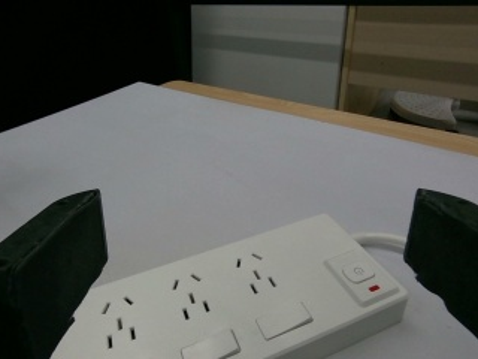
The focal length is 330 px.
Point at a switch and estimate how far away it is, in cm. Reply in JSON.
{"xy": [289, 316], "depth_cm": 18.2}
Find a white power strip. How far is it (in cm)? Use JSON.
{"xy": [286, 295], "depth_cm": 19.4}
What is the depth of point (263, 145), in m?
0.407
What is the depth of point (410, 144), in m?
0.382
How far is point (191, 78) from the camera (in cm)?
175.8
